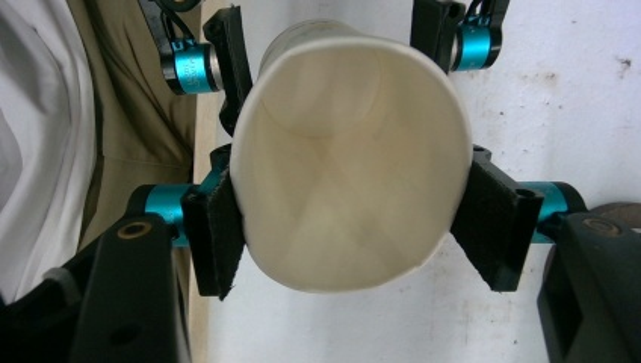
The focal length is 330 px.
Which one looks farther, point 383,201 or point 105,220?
point 105,220

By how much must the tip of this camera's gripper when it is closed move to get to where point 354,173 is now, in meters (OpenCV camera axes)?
(0.005, -0.010, 0.018)

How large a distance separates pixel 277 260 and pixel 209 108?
0.458 feet

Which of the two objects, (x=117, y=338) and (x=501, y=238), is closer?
(x=117, y=338)

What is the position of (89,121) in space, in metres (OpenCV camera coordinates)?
(-0.180, -0.046, 0.256)

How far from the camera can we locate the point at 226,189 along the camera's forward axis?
0.081m

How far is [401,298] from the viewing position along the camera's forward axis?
0.684 ft

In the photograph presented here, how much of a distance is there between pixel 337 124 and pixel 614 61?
199 millimetres

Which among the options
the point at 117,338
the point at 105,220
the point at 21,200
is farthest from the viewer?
the point at 105,220

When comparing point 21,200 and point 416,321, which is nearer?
point 416,321

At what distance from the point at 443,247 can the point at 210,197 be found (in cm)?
17.5

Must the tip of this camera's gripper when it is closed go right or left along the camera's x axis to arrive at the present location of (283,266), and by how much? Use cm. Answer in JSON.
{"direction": "left", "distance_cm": 1.9}

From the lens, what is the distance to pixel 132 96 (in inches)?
11.32

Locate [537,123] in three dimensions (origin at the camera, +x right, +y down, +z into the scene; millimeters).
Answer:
(139, -37, 209)

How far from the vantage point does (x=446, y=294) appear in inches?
8.24

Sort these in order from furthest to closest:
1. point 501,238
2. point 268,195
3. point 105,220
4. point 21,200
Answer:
point 105,220, point 21,200, point 268,195, point 501,238

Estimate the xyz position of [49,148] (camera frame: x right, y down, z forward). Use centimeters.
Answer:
(-19.3, -2.3, 23.2)

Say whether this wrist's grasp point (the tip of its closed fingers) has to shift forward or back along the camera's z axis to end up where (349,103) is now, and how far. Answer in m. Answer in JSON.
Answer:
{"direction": "forward", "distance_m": 0.027}

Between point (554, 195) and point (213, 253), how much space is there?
8.1cm

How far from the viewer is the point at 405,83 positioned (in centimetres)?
9.9

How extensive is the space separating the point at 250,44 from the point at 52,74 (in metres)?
0.156

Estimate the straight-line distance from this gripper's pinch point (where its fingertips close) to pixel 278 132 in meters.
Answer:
0.047

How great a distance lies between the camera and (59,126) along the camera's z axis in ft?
0.773

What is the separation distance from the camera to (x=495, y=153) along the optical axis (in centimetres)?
20.9

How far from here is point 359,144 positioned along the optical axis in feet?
0.458

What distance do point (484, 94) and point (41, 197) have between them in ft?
1.048

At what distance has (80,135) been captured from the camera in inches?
9.93
